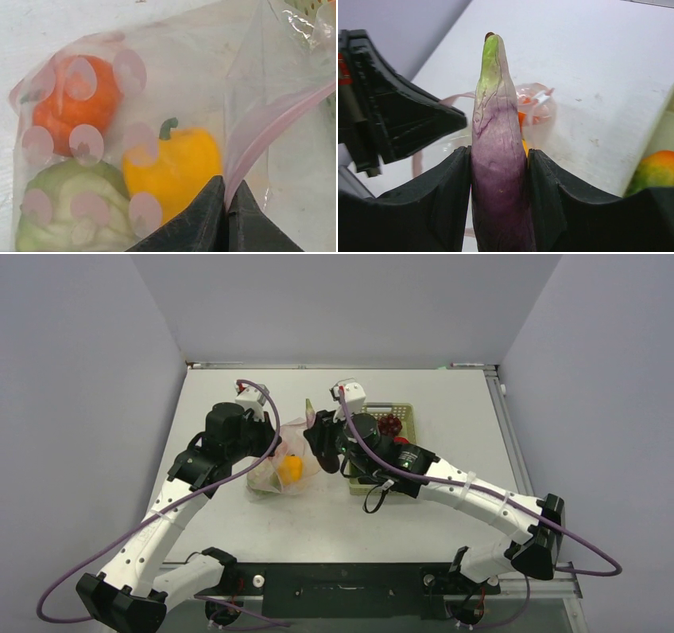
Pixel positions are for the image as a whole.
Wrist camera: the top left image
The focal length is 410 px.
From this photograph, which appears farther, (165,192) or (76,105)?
(76,105)

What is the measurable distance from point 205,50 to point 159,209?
0.186m

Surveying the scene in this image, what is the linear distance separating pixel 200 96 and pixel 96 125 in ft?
0.382

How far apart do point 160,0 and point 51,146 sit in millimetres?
185

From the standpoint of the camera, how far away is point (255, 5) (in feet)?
1.385

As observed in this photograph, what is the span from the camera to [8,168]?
0.379 m

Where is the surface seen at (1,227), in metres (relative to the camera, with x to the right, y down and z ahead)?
(-0.137, 0.086, 0.371)

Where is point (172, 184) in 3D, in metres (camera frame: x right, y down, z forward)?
(0.004, 0.040, 0.287)

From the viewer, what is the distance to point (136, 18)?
411 mm

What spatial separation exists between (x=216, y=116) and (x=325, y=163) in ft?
0.412

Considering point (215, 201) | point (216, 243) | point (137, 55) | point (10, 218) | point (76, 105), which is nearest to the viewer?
point (216, 243)

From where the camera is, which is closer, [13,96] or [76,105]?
[76,105]

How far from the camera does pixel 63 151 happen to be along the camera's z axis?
316 millimetres

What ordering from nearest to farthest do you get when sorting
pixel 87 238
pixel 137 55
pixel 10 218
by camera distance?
1. pixel 87 238
2. pixel 10 218
3. pixel 137 55

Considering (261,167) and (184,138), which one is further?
(261,167)

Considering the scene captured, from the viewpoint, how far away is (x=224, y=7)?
1.380 feet

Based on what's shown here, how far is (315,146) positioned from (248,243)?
35.1cm

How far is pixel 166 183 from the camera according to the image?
0.288 m

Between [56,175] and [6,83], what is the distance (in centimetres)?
12.9

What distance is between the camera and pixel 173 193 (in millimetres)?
287

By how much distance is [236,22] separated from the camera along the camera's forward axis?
41.8cm

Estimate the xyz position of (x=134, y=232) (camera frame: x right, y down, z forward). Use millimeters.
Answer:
(-22, 74, 293)

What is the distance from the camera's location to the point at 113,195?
29.4 centimetres
